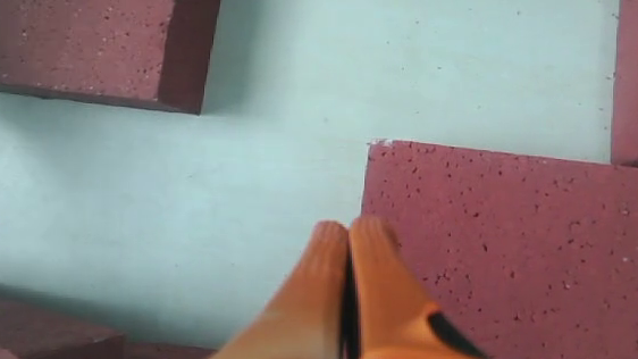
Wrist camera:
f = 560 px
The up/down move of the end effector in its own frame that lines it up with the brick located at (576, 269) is 70 mm down.
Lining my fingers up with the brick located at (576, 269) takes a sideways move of 93 mm to the right.
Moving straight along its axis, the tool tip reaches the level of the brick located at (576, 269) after 93 mm.
